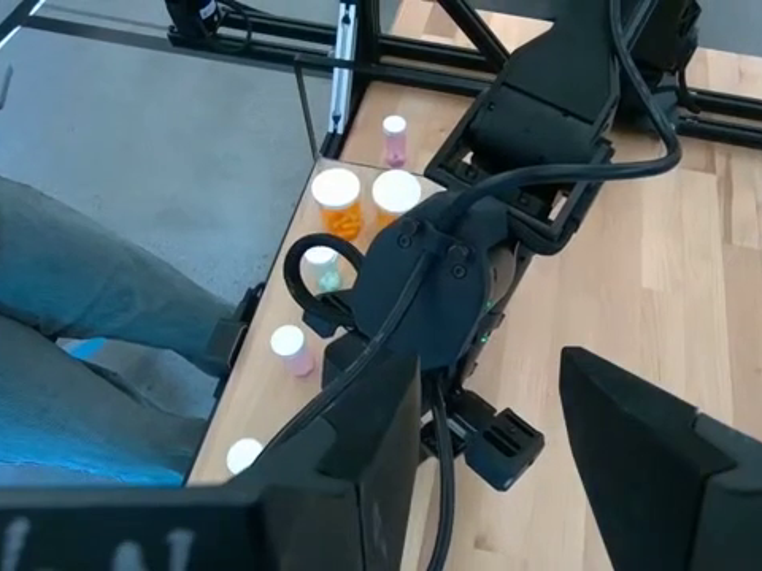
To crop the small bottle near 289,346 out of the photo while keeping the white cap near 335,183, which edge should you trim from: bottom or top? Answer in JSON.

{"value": "bottom"}

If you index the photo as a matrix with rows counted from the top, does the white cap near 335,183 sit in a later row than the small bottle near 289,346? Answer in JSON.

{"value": "no"}

